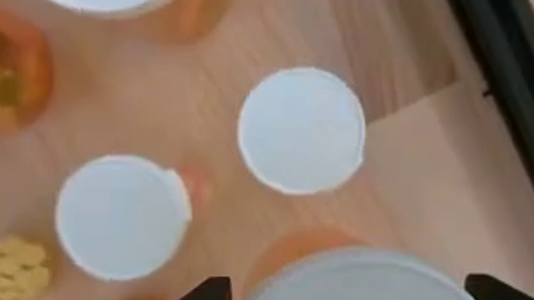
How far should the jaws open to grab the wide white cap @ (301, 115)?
2.6 cm
